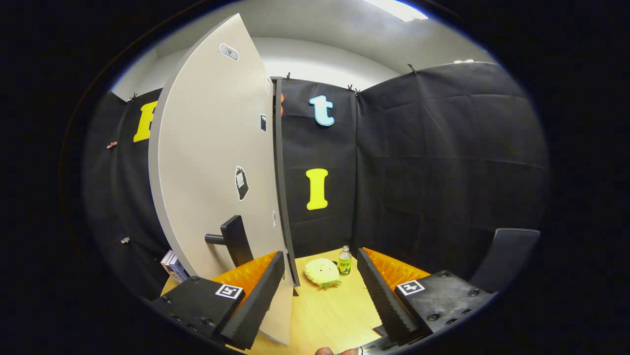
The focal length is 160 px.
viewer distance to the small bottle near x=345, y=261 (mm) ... 671
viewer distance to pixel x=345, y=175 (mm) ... 1187
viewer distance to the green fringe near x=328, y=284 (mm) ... 598
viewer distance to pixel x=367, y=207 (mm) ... 1188
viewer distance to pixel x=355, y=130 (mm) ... 1187
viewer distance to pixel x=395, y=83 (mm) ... 783
